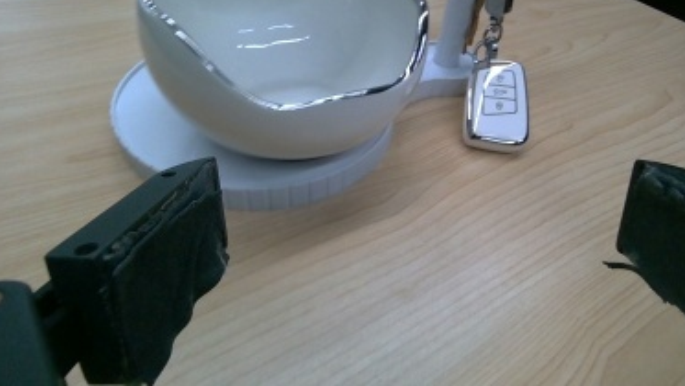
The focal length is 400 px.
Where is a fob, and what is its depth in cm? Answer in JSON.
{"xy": [494, 105], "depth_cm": 25.7}
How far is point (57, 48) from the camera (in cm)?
28.1
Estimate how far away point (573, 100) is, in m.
0.321
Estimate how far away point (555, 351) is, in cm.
16.8
